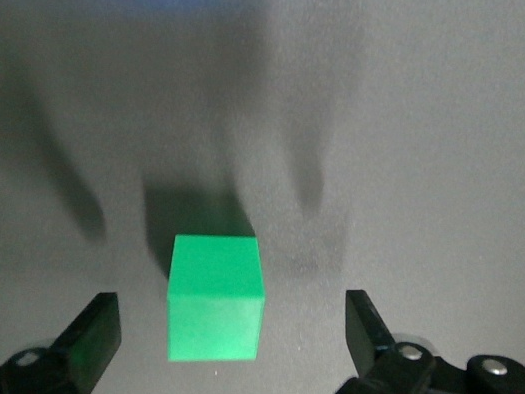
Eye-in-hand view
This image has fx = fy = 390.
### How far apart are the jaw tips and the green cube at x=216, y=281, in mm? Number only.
33

